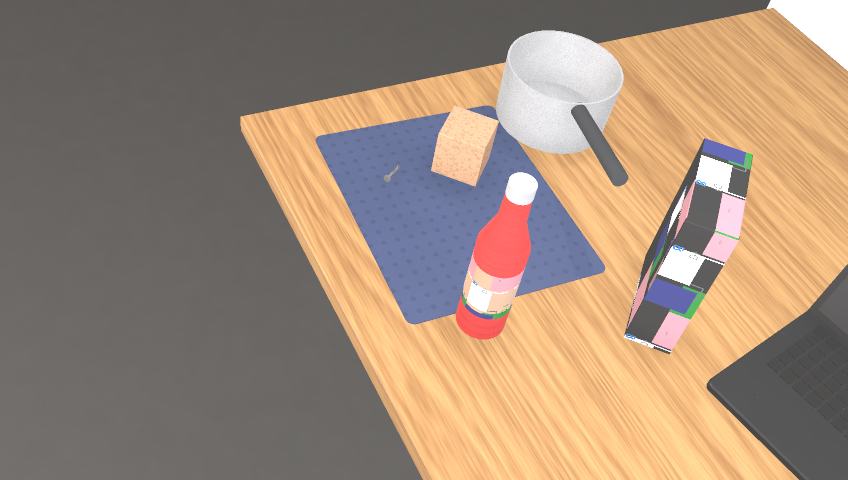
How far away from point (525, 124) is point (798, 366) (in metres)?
0.483

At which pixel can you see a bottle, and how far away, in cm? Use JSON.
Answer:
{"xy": [498, 262], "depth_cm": 93.9}

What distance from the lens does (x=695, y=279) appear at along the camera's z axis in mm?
970

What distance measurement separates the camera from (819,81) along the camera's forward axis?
1505 mm

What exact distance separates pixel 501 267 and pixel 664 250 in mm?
198

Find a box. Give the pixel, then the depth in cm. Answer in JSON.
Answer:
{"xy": [690, 245], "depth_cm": 94.0}

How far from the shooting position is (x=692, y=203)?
0.939m

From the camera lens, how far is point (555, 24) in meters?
3.098

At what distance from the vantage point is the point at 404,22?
2.977 meters

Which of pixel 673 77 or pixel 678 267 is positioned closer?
pixel 678 267

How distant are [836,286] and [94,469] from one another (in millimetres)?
1428

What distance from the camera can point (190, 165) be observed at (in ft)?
7.854

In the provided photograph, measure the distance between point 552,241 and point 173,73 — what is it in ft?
5.921

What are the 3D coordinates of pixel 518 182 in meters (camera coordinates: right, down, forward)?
(0.095, -0.058, 0.890)

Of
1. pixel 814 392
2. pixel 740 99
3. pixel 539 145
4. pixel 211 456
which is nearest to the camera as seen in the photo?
pixel 814 392

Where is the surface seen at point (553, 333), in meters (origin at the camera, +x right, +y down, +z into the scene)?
(0.156, 0.113, 1.064)

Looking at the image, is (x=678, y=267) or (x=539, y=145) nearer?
(x=678, y=267)

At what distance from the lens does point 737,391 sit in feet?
3.379

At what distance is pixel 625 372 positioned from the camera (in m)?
1.040
